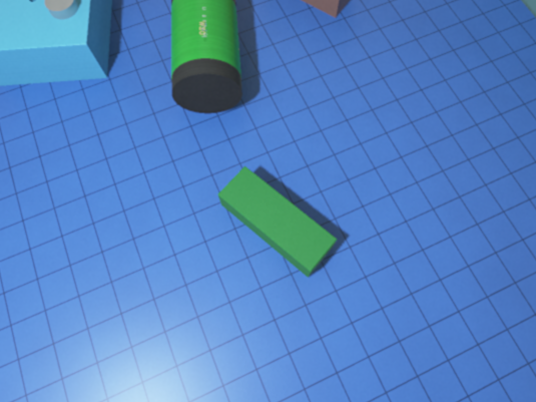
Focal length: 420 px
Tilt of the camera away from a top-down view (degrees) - 19°
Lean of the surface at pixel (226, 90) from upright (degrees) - 0°
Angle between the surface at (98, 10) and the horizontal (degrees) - 90°
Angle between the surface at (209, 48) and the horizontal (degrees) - 14°
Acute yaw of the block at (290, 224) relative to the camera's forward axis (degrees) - 47°
